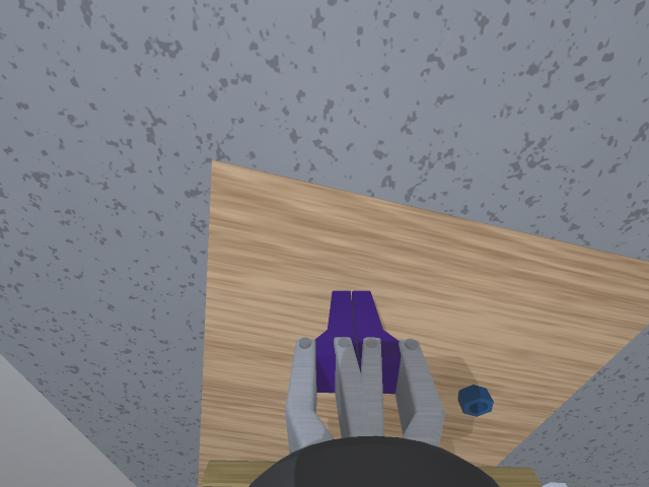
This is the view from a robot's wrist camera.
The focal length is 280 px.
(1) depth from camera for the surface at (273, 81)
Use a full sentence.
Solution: Measured from the camera, the surface at (273, 81) is 110 mm away.
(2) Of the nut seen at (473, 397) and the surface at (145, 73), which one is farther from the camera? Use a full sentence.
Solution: Measured from the camera, the farther of the surface at (145, 73) and the nut seen at (473, 397) is the nut seen at (473, 397).
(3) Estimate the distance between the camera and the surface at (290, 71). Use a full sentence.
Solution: The scene depth at the surface at (290, 71) is 109 mm.
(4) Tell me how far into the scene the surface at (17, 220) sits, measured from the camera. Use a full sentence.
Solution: The surface at (17, 220) is at a depth of 140 mm.
